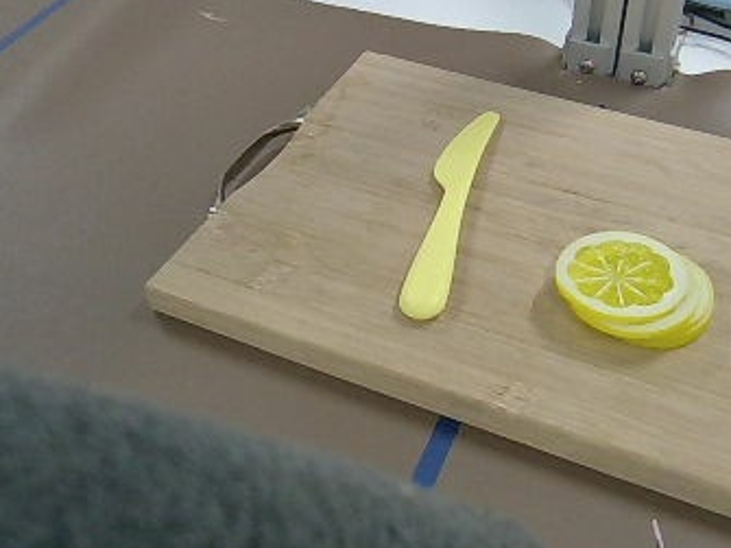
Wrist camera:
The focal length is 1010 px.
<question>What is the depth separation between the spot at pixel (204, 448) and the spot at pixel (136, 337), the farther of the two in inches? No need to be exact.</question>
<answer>14 inches</answer>
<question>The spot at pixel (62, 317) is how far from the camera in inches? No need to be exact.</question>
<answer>19 inches</answer>
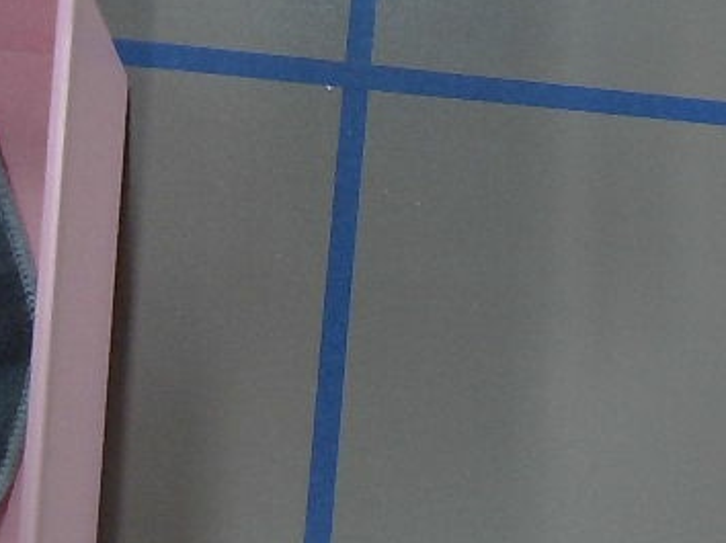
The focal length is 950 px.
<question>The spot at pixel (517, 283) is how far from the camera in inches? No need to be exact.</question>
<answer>15 inches</answer>
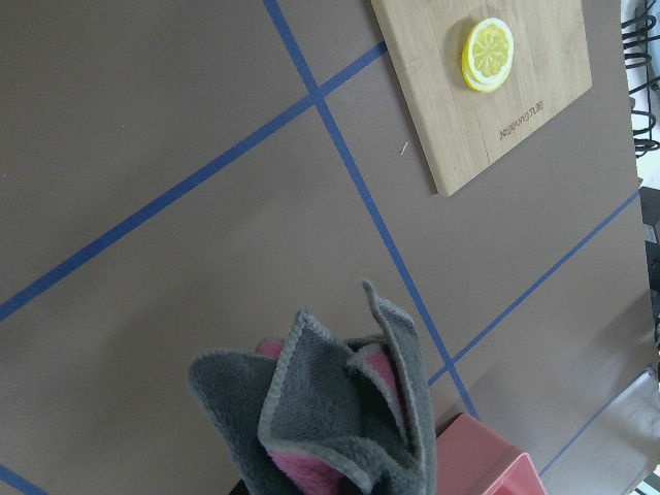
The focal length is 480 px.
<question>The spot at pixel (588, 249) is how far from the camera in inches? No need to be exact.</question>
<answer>27 inches</answer>
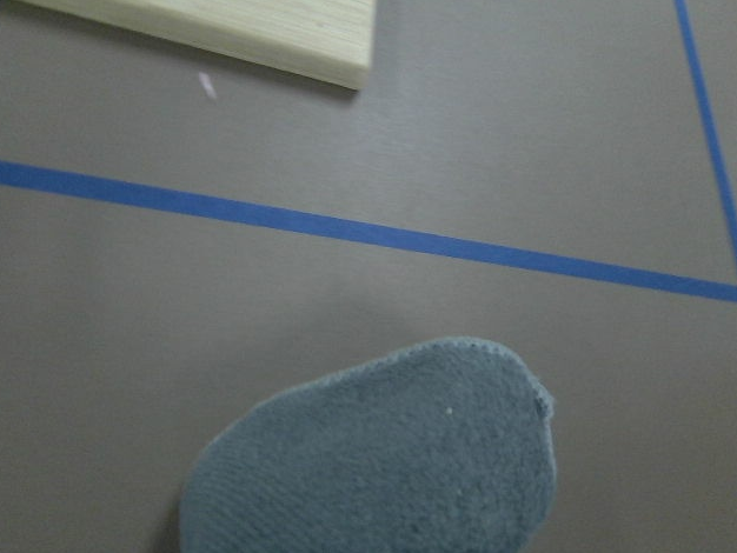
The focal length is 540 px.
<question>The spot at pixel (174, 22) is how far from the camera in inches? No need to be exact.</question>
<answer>9 inches</answer>
